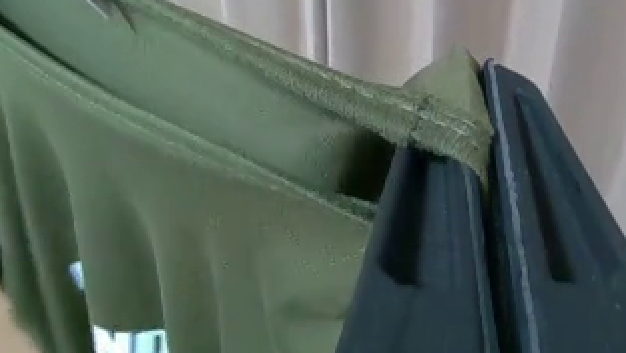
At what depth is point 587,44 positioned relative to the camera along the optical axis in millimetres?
744

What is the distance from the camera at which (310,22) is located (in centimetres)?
99.9

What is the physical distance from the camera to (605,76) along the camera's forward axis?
29.60 inches

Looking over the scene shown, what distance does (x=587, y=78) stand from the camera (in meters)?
0.771

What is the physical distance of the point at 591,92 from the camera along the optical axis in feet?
2.553

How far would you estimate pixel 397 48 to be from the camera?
922 millimetres

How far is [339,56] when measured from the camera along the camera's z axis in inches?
38.72

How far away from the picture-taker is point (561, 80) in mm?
797

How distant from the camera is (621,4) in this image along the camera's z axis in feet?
2.250
